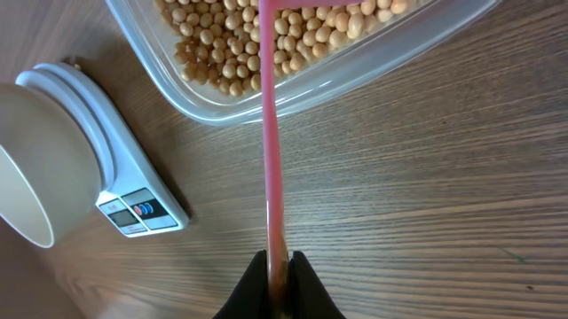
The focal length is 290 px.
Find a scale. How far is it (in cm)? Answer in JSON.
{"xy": [137, 203], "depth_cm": 32.7}
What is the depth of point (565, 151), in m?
0.135
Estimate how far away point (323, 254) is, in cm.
24.6
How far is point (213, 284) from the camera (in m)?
0.369
